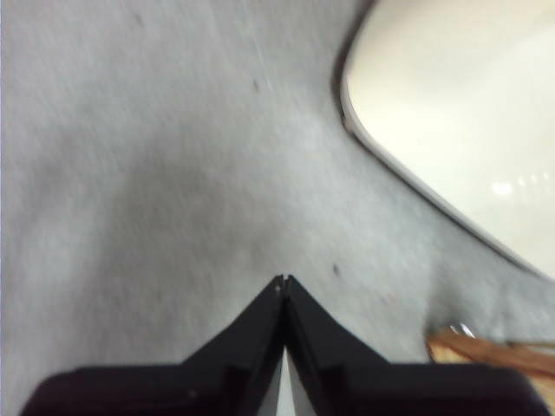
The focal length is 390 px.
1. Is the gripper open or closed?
It looks closed.
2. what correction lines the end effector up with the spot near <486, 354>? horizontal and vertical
11.3 centimeters to the right, then 8.3 centimeters down
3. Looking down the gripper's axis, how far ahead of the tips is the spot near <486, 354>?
6.5 centimeters
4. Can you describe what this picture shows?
A black gripper points over a grey surface, with a smooth cream-coloured object with a rounded corner at the upper right and a brownish object partly in view at the lower right.
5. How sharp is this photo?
The photo is rather soft and blurry, with little fine detail visible.
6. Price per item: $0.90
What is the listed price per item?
The listed price is $0.90 per item.
